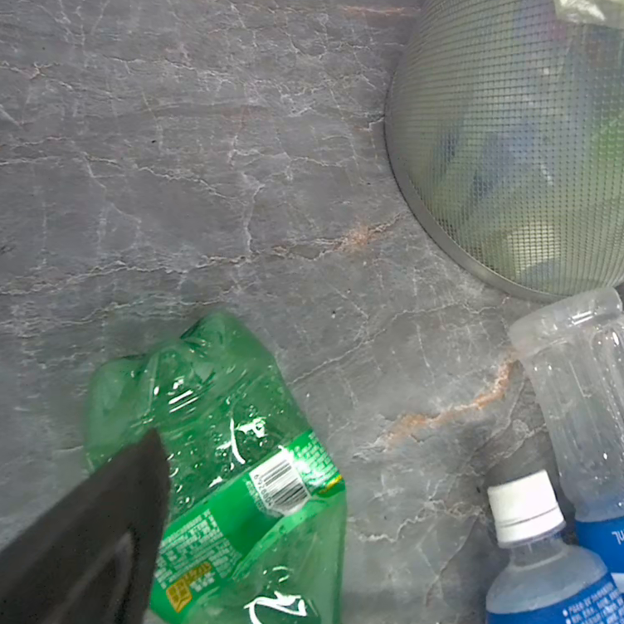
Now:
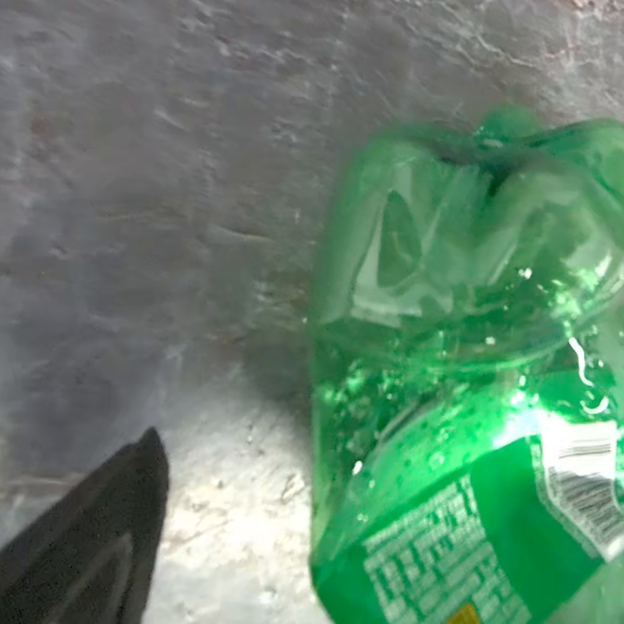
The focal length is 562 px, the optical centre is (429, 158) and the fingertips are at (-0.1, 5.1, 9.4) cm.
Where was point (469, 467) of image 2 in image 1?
[207, 505]
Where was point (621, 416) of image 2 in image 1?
[287, 443]
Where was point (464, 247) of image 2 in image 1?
[136, 394]
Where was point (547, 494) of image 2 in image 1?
[264, 506]
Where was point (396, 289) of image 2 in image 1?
[108, 430]
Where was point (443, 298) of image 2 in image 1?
[135, 423]
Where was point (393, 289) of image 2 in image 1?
[107, 431]
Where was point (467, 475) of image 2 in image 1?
[207, 509]
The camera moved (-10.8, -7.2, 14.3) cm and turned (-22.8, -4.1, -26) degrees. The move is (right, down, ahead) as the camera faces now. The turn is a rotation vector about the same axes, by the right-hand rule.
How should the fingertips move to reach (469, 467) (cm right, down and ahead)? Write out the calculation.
In image 1: (207, 505)
Lens distortion: small
With the camera's turn undone = (207, 505) rotated by (22.8, 4.1, 26) degrees = (207, 146)
Shift in y = 146 - 467 = -321 px
Pixels from centre = 146 - 158 = -12 px
Depth = (focal length * move down - pixels from centre * move ahead) / shift = (562 * (-7.2) - (-12) * 14.3) / (-321) = (-4046.4 - (-171.6)) / (-321) = -3874.8 / (-321) = 12.1 cm
Right of the camera ≈ 0.8 cm
Down from the camera ≈ 6.2 cm
Offset = (right, down, depth) - fingertips = (0.8, 6.2, 12.1) - (-0.1, 5.1, 9.4) = (0.9, 1.1, 2.7) cm
Between the fingers? no
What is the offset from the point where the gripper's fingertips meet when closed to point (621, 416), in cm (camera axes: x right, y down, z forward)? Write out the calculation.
In image 1: (287, 443)
Lens distortion: small
With the camera's turn undone = (287, 443) rotated by (22.8, 4.1, 26) degrees = (287, 132)
Shift in x = 287 - 621 = -334 px
Pixels from centre = 287 - 429 = -142 px
Depth = (focal length * move right - pixels from centre * move ahead) / shift = (562 * (-10.8) - (-142) * 14.3) / (-334) = (-6069.6 - (-2030.6)) / (-334) = -4039 / (-334) = 12.1 cm
Right of the camera ≈ 4.1 cm
Down from the camera ≈ 5.2 cm
Offset = (right, down, depth) - fingertips = (4.1, 5.2, 12.1) - (-0.1, 5.1, 9.4) = (4.2, 0.1, 2.7) cm
Between the fingers? no
